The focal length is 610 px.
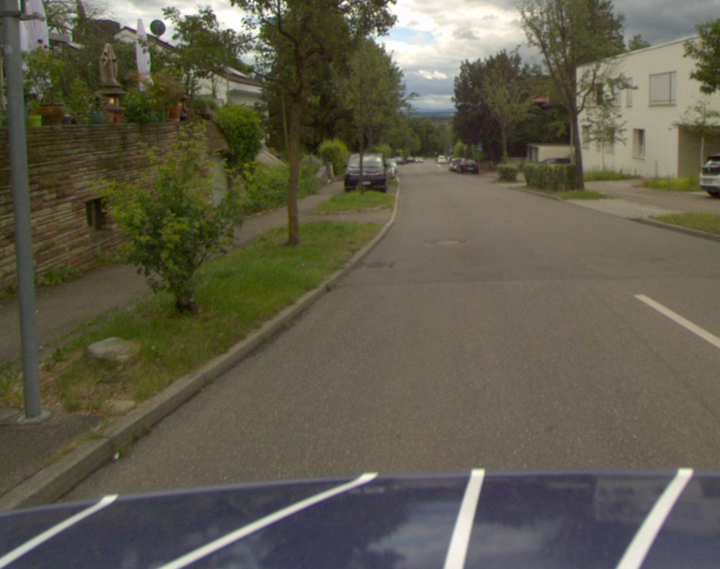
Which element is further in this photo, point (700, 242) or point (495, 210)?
point (495, 210)

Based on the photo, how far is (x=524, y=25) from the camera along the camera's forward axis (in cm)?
2055

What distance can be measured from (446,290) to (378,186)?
20.0m

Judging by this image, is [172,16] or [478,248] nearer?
[172,16]

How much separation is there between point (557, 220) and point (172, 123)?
30.0 ft

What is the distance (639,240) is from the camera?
36.5 ft

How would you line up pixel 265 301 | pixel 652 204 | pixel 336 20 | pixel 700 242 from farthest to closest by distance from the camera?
1. pixel 652 204
2. pixel 700 242
3. pixel 336 20
4. pixel 265 301

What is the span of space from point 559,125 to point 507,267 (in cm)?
5221

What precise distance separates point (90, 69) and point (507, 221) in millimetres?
19338

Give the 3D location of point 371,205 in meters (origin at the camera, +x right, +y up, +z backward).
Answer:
(0.48, 2.48, -19.52)

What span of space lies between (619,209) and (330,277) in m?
12.2

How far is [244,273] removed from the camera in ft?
27.3

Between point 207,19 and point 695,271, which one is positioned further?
point 207,19

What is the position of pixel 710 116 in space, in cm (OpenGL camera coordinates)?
(1505, 690, -2325)

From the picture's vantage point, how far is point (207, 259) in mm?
5747

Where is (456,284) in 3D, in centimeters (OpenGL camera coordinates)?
(130, 0, -799)

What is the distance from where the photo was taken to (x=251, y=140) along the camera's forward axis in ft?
60.3

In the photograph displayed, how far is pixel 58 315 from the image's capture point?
25.7 feet

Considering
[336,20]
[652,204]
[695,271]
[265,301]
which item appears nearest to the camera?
[265,301]

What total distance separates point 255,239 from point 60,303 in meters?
5.55

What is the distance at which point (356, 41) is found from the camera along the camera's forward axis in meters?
10.7

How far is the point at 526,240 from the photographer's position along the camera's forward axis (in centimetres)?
1145

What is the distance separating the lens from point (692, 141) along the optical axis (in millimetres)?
30382
